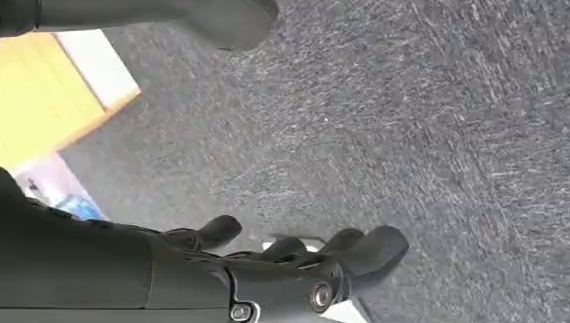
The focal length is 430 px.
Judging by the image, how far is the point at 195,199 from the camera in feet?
5.200

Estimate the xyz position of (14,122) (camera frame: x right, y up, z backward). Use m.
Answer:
(-0.751, 0.108, -1.185)

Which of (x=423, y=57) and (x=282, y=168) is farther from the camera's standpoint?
(x=282, y=168)

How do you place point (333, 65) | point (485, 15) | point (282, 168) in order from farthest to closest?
point (282, 168)
point (333, 65)
point (485, 15)

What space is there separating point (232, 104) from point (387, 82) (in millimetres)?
456

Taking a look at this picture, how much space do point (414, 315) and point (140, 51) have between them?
1.064 metres

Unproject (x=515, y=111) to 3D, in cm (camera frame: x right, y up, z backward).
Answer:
(35.6, 7.7, -66.8)

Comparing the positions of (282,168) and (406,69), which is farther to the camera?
(282,168)

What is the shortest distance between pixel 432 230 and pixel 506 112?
0.345 metres

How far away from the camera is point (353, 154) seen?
3.104ft

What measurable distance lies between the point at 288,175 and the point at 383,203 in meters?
0.270

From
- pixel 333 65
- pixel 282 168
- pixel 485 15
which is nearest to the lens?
pixel 485 15

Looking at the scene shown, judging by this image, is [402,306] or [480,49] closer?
[480,49]

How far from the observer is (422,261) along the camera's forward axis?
1021 mm

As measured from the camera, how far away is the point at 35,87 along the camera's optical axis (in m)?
1.207

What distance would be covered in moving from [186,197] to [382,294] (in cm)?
80.6

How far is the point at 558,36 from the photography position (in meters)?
0.573

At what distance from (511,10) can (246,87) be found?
0.597 metres

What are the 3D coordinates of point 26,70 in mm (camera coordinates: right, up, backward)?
(-718, 252, -1187)

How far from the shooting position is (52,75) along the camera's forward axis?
1.234 m

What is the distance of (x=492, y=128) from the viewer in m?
0.708

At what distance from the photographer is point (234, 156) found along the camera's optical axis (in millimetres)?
1244

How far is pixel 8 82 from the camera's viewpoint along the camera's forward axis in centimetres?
116.3
